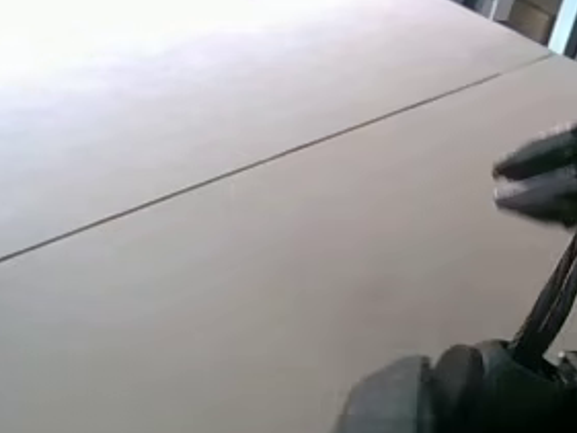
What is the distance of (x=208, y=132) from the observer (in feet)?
1.164

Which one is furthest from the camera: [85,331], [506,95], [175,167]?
[506,95]

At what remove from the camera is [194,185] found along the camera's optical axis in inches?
12.52

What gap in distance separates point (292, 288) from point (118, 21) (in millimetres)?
220

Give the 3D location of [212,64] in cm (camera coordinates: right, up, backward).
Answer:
(-3.5, 7.3, -41.7)

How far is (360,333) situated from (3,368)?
0.103 m

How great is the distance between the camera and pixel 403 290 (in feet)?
0.926

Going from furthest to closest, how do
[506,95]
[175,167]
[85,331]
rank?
[506,95], [175,167], [85,331]

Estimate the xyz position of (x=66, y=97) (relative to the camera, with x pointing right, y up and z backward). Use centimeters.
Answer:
(-8.8, 4.7, -35.5)

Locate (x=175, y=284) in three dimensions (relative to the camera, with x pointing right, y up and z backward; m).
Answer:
(-0.035, -0.022, -0.263)

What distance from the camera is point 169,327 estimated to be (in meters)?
0.245

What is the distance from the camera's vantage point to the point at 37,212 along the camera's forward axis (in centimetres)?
28.3

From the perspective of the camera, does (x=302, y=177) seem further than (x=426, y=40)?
No

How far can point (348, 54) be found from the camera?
1.562 ft

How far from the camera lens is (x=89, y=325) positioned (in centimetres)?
24.0

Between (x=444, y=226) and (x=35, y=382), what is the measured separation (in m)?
0.173

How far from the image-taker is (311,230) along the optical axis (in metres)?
0.306

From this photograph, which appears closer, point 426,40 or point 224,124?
point 224,124

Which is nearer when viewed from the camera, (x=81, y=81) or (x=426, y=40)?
(x=81, y=81)

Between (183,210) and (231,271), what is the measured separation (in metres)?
0.038

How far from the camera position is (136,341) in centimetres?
23.7

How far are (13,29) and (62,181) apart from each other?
128 mm

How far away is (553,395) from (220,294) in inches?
7.25
